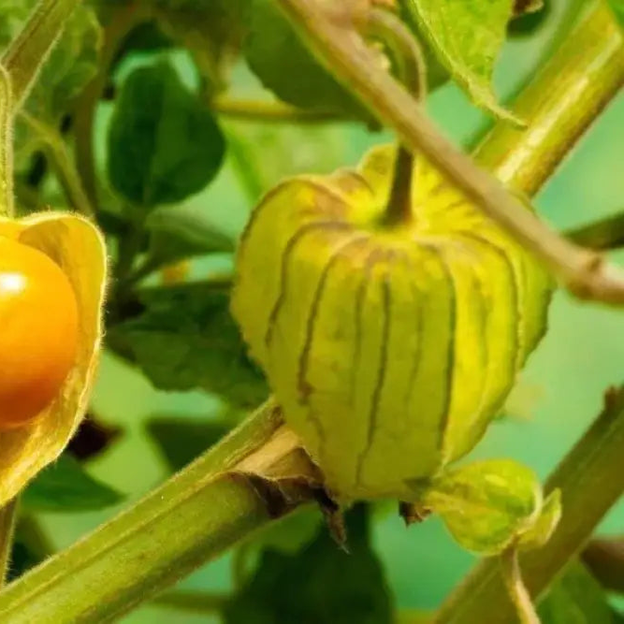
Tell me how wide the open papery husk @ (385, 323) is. 3 cm.
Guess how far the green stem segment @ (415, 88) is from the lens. 17 cm.
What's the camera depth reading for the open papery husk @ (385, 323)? 17 cm.
